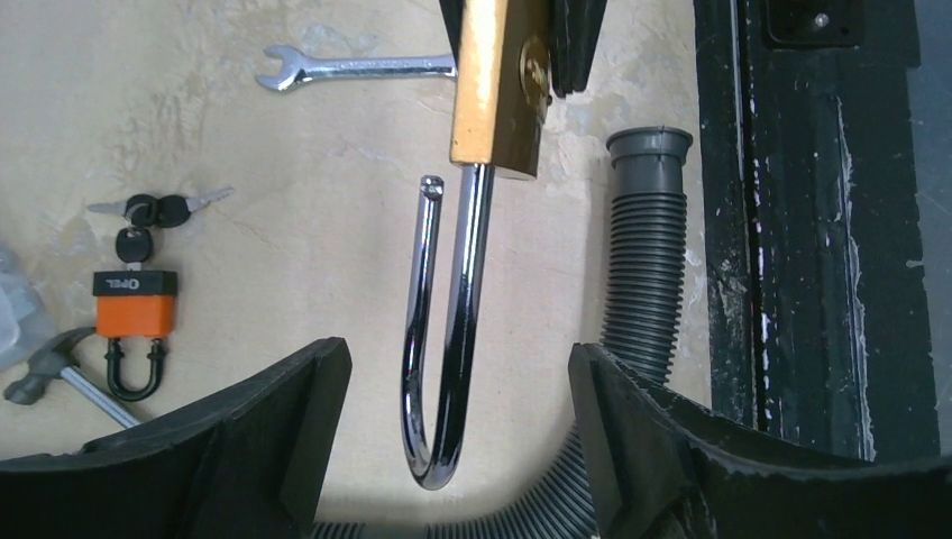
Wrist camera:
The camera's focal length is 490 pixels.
Question: If the shiny steel shackle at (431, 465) and the key at (134, 238) traded places in a tray, with the key at (134, 238) moving to where the shiny steel shackle is, which way in the image would the key at (134, 238) move, left or right?
(a) right
(b) left
Answer: a

Question: Suppose this photo were printed on window glass so it reads correctly from indoors. Seen from indoors, is the shiny steel shackle to the right or left of the key at (134, 238)?
(a) right
(b) left
Answer: a

Question: Reading the photo as a north-up map, which of the shiny steel shackle or the key at (134, 238) would you reach first when walking in from its southern edge?
(a) the key
(b) the shiny steel shackle
Answer: b

